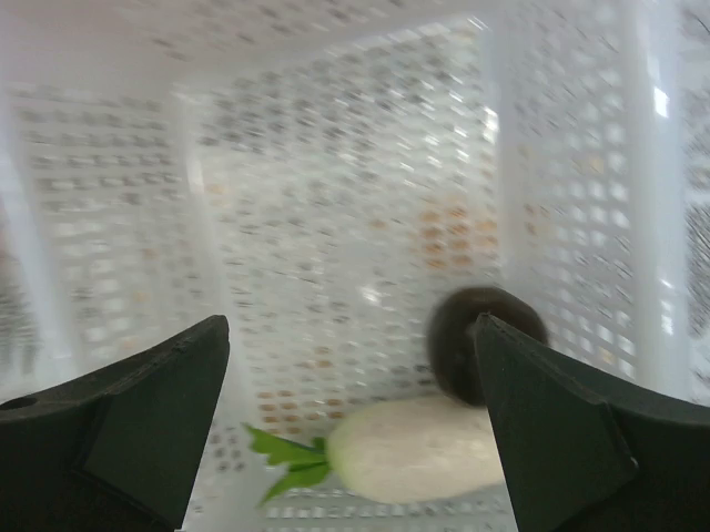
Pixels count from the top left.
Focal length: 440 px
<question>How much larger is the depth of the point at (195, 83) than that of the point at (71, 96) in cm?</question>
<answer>About 6.3 cm.</answer>
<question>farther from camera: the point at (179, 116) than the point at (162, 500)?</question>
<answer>Yes.</answer>
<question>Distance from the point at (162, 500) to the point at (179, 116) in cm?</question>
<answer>About 23.2 cm.</answer>
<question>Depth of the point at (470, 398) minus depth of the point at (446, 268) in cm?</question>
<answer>About -4.1 cm.</answer>
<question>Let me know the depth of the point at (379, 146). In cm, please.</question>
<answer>About 25.6 cm.</answer>
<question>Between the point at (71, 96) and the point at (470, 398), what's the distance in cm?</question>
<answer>About 24.3 cm.</answer>
